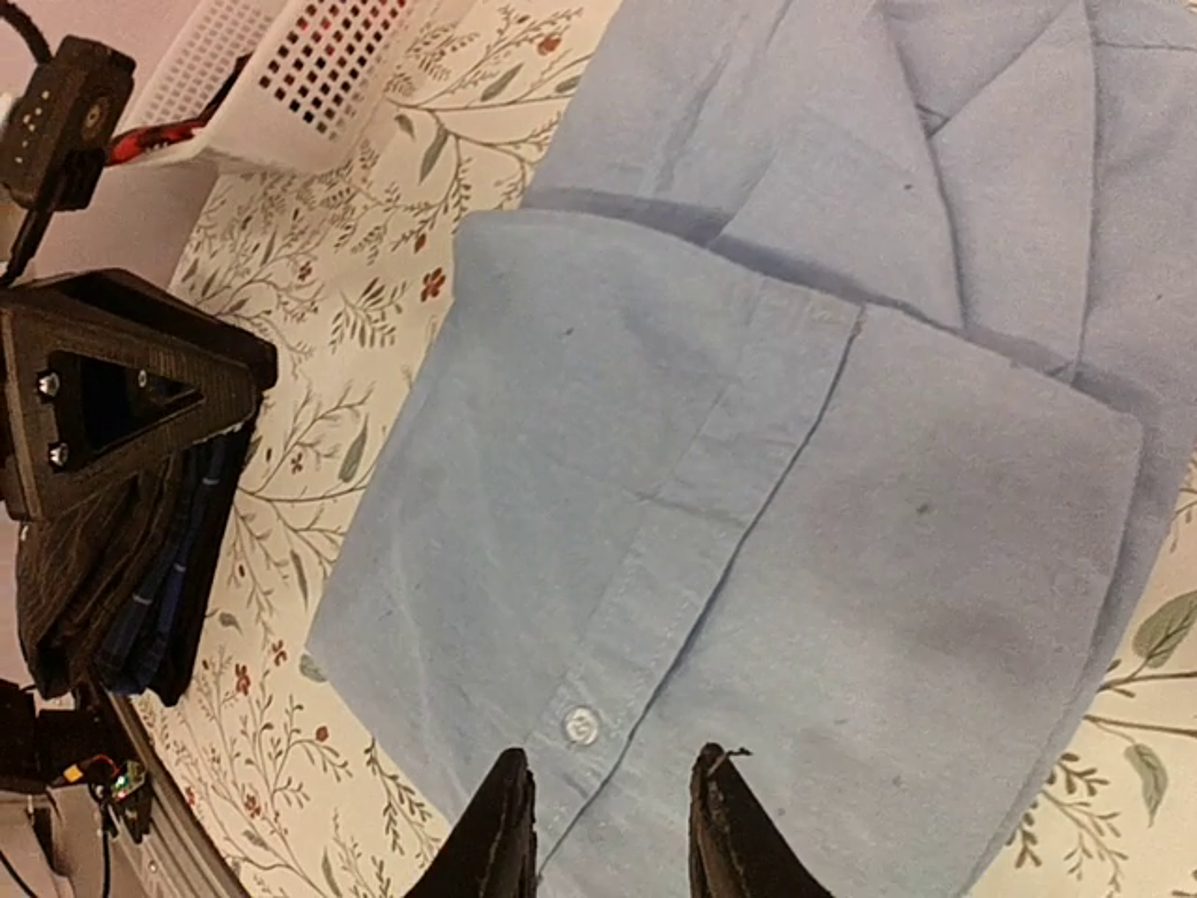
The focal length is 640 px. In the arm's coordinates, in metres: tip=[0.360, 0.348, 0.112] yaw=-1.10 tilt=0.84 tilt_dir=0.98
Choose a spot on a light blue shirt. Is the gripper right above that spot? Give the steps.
Light blue shirt: at (792, 440)
Spot straight below the gripper: (759, 699)
Error right in the image ≈ 0.016 m
Error up in the image ≈ 0.073 m
Image right, in the arm's axes = (cos(yaw), sin(yaw)) = (cos(-1.10), sin(-1.10)) = (0.454, -0.891)
Image up, in the arm's axes = (-sin(yaw), cos(yaw)) = (0.891, 0.454)
Move = error right × image right + error up × image up = 0.016 × (0.454, -0.891) + 0.073 × (0.891, 0.454) = (0.072, 0.019) m
Target = tip + move = (0.360, 0.348) + (0.072, 0.019) = (0.432, 0.367) m
Distance to move = √(0.072² + 0.019²) = 0.074 m
Lined up (within 0.02 m)? 0.074 ≥ 0.02, so no
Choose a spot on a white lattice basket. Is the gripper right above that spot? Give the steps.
White lattice basket: at (296, 111)
Spot straight below the gripper: (759, 699)
Error right in the image ≈ -0.223 m
Error up in the image ≈ 0.301 m
Image right, in the arm's axes = (cos(yaw), sin(yaw)) = (cos(-1.10), sin(-1.10)) = (0.454, -0.891)
Image up, in the arm's axes = (-sin(yaw), cos(yaw)) = (0.891, 0.454)
Move = error right × image right + error up × image up = -0.223 × (0.454, -0.891) + 0.301 × (0.891, 0.454) = (0.167, 0.335) m
Target = tip + move = (0.360, 0.348) + (0.167, 0.335) = (0.527, 0.683) m
Distance to move = √(0.167² + 0.335²) = 0.374 m
Lined up (within 0.02 m)? 0.374 ≥ 0.02, so no
